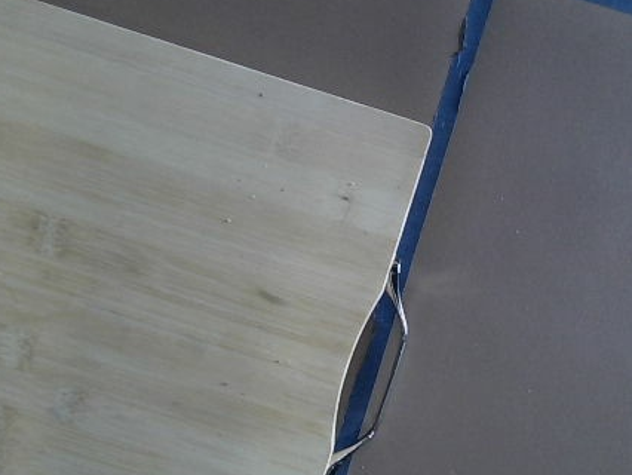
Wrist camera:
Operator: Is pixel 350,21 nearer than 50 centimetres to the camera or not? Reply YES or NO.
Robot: YES
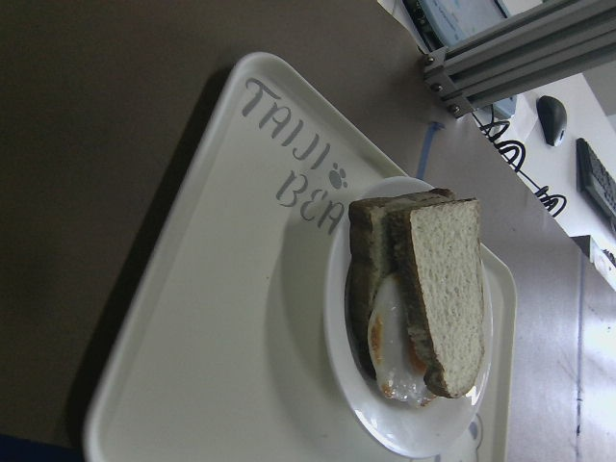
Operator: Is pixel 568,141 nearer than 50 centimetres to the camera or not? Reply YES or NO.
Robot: NO
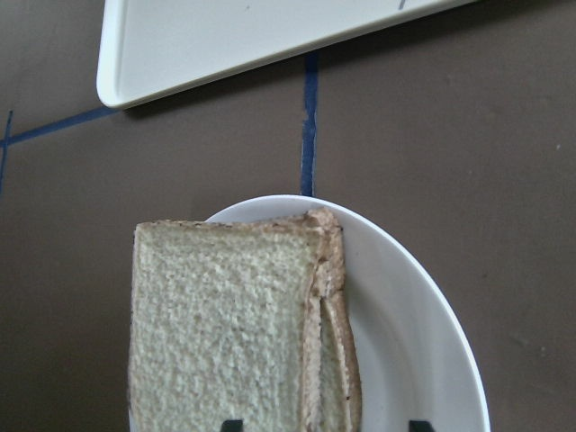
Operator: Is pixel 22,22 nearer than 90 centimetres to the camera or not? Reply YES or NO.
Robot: YES
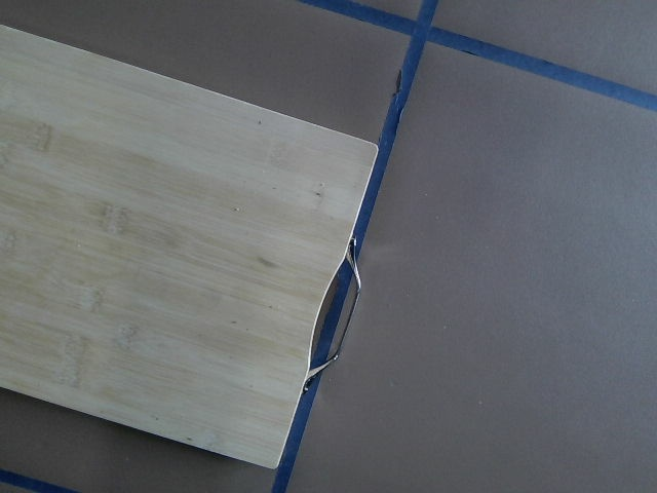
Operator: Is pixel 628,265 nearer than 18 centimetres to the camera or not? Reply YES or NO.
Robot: NO
